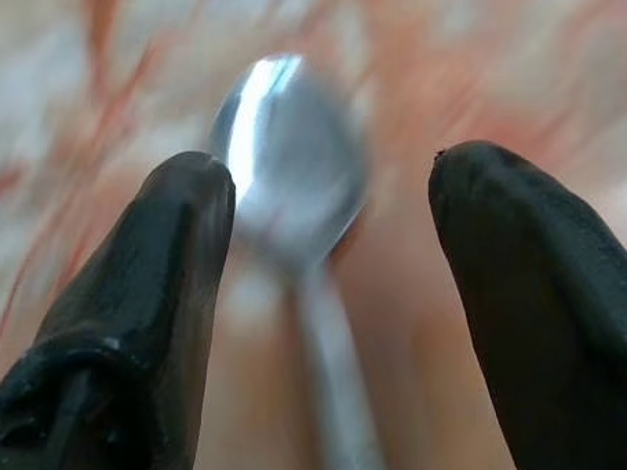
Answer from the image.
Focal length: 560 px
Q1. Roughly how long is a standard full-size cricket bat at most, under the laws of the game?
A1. About 96.5 cm (38 inches)

Q2. Find the difference in distance from the camera, the metal spoon at pixel (x=290, y=156) versus the spot at pixel (x=365, y=376). (in inches) Just the number.
A2. 0.8

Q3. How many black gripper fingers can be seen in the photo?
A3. Two

Q4. What's the depth of the spot at pixel (x=210, y=316) in this frame, in inches? Just the number.
A4. 3.4

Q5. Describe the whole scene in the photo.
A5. A shiny metal spoon lies on a blurry surface patterned in reddish, orange and whitish tones. Two black gripper fingers reach in from the bottom left and bottom right, on either side of the spoon.

Q6. Find out if the spot at pixel (x=565, y=134) is farther than 3in from the camera
(yes/no)
A6. yes

